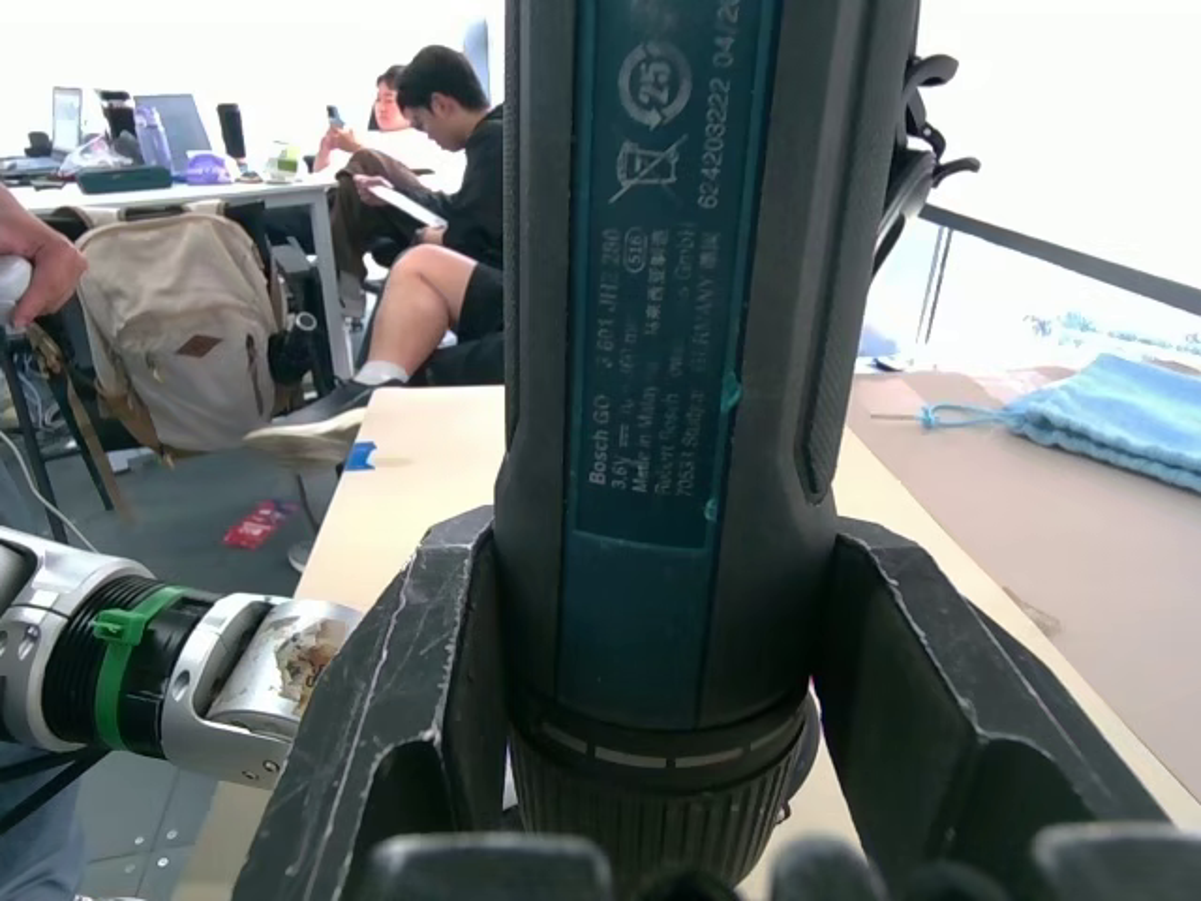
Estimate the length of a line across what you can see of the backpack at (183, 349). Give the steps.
Real size ≈ 40.4 cm
Edges: (174, 215), (190, 452)
Apparent size = √((190 − 174)² + (452 − 215)²) = 238 px
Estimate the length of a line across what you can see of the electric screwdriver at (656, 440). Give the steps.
Real size ≈ 3.1 cm
Edges: (509, 437), (838, 445)
Apparent size = √((838 − 509)² + (445 − 437)²) = 329 px
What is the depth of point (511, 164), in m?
0.066
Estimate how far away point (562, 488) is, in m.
0.070
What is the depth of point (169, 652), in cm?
23.5
